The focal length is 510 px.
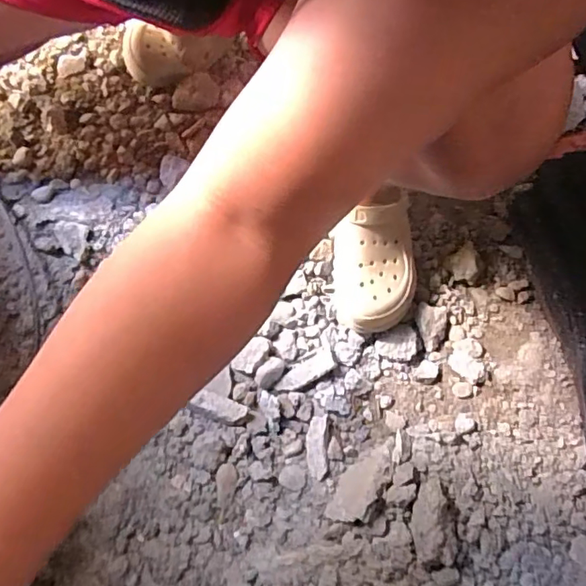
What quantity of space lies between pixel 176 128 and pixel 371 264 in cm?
35.0

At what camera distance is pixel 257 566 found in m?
0.628

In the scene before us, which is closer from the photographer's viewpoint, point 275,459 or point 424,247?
point 275,459

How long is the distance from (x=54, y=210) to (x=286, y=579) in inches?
21.38

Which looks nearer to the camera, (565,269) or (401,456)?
(565,269)

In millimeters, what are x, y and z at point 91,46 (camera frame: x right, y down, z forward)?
(-296, -364, 746)

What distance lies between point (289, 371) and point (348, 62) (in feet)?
1.724

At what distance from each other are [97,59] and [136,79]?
6.3cm

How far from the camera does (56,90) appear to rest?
737 mm

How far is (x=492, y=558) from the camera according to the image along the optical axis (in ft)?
1.972

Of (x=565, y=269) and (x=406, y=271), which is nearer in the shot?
(x=565, y=269)

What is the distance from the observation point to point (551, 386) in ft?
2.171

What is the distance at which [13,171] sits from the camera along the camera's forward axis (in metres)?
0.717

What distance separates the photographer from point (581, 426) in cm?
64.0

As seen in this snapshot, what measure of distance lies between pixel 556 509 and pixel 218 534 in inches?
16.04

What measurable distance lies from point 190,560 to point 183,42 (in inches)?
26.47

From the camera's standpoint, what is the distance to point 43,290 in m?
0.690

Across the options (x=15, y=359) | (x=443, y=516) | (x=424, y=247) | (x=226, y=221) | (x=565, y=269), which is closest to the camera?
(x=226, y=221)

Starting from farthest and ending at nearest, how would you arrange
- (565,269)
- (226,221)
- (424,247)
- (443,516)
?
(424,247)
(443,516)
(565,269)
(226,221)

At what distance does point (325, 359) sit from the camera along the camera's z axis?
2.292 feet

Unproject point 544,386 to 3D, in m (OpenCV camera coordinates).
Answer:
(0.333, 0.122, 0.662)

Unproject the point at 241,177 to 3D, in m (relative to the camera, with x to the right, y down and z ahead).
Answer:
(-0.026, -0.061, 0.264)

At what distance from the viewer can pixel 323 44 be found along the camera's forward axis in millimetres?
217
